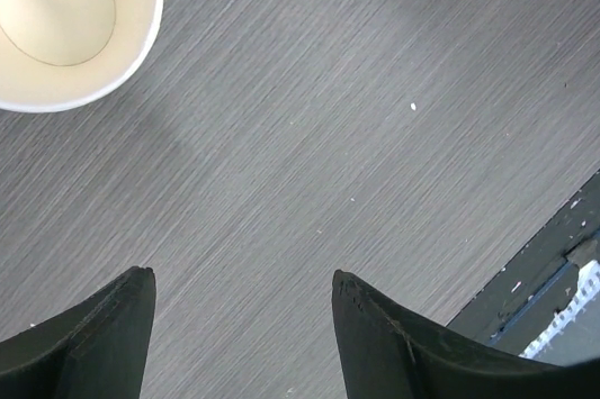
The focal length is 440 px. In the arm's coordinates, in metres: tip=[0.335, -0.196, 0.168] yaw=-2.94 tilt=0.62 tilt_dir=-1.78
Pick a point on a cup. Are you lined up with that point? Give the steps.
Cup: pixel (24, 30)
Where the gripper would land if lowered straight down: (178, 180)
Offset right in the picture ≈ -0.079 m
Offset up in the picture ≈ 0.088 m
Picture right, in the arm's axes = (cos(yaw), sin(yaw)) = (cos(-2.94), sin(-2.94)) = (-0.980, -0.200)
Picture up, in the arm's axes = (-sin(yaw), cos(yaw)) = (0.200, -0.980)
Move = offset right * picture right + offset up * picture up = -0.079 * (-0.980, -0.200) + 0.088 * (0.200, -0.980) = (0.095, -0.070) m
Target = tip + move = (0.335, -0.196) + (0.095, -0.070) = (0.430, -0.266) m
Length of the move = sqrt(0.095^2 + (-0.070)^2) = 0.118 m
Lined up (within 0.02 m)? 0.118 >= 0.02, so no
